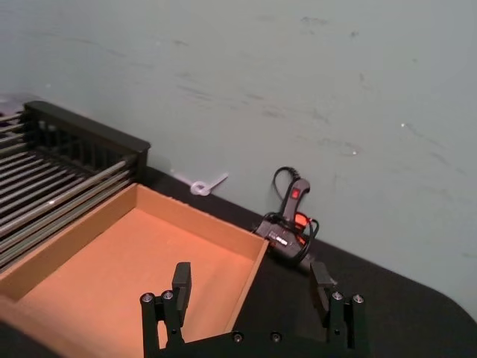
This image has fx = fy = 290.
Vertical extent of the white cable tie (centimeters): 3.7
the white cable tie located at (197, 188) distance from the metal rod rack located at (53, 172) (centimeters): 21.7
